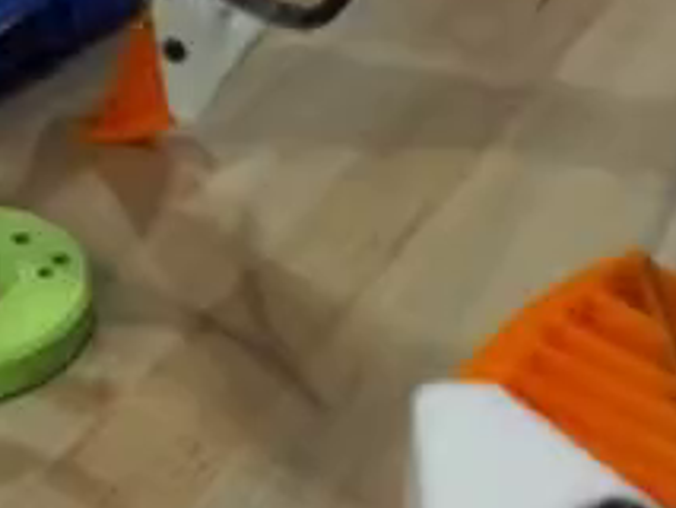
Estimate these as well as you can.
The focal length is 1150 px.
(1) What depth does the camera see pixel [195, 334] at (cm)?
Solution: 42.2cm
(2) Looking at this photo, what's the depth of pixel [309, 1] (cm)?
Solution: 64.2cm
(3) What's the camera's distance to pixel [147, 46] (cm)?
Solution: 48.5cm
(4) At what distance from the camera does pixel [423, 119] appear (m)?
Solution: 0.555m
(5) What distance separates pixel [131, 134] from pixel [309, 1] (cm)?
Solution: 17.5cm
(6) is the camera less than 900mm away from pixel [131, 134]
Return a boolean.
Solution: true
